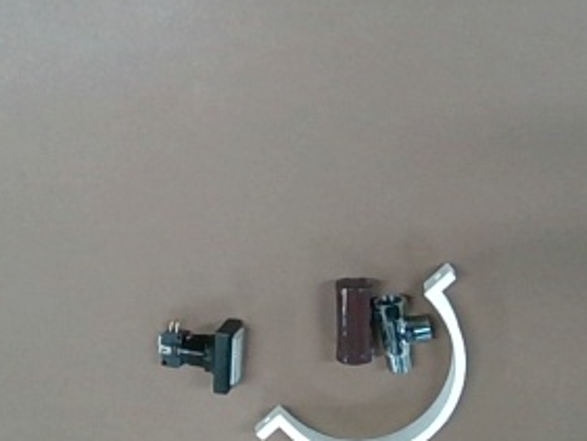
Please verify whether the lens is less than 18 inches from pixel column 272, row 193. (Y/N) N
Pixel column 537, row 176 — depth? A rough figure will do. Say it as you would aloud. Twenty-four inches
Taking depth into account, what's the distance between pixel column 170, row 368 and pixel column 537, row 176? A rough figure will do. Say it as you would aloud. Thirteen inches
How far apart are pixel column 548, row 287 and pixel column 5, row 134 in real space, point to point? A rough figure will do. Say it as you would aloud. Seventeen inches
